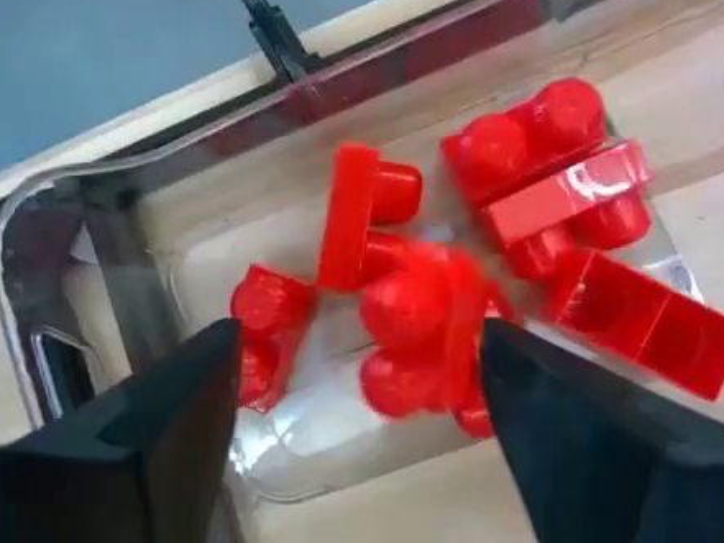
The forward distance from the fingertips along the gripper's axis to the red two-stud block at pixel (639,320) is 8cm.
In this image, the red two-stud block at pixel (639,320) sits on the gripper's right.
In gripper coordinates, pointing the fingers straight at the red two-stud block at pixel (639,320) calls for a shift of 11cm to the right and 4cm down.
